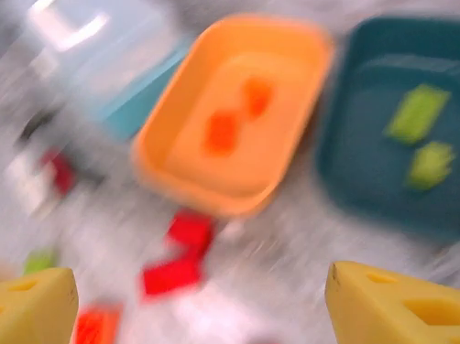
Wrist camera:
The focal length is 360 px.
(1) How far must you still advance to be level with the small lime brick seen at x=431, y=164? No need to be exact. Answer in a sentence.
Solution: Counting only the direction the gripper points, the small lime brick seen at x=431, y=164 is ahead of the jaw tips by 0.23 m.
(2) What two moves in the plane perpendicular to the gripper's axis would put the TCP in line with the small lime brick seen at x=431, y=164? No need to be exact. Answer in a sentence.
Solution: In the tool frame, pointing the fingers straight at the small lime brick seen at x=431, y=164 calls for a shift of 0.22 m right and 0.09 m down.
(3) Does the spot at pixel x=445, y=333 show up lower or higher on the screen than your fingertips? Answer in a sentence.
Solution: The spot at pixel x=445, y=333 is lower in the photo.
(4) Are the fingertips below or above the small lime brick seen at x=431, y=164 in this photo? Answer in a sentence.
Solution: The fingertips appear below the small lime brick seen at x=431, y=164 in the photo.
